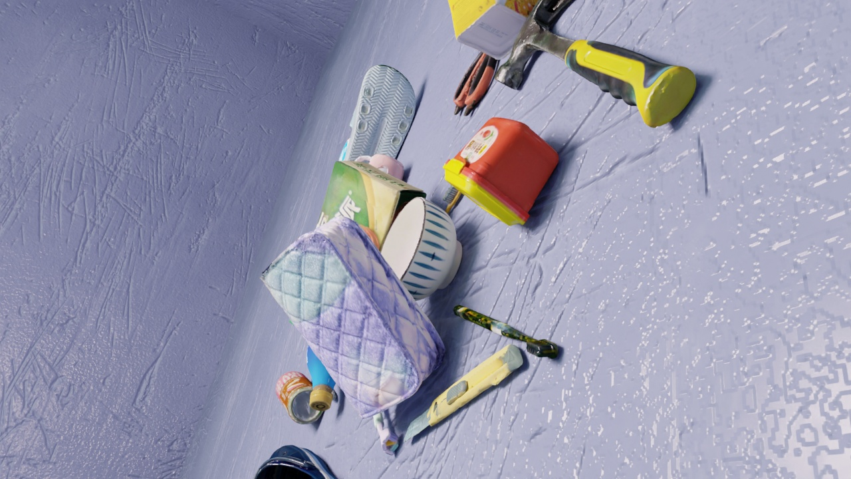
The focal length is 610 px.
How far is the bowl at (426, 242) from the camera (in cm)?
68.0
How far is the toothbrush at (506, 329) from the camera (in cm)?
52.5
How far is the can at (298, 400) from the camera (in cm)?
98.0
